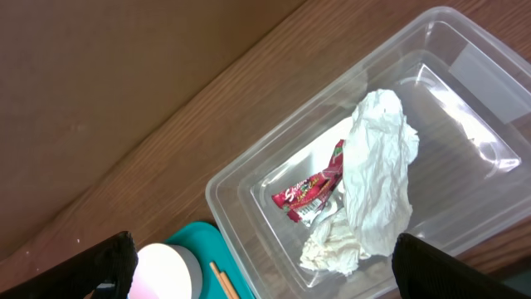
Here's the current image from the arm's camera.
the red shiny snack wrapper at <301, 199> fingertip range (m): 0.243
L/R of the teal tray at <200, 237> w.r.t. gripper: left
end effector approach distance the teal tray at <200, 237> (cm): 25.7
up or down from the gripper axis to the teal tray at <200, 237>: down
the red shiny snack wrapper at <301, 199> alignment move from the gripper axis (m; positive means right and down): 0.046, 0.124
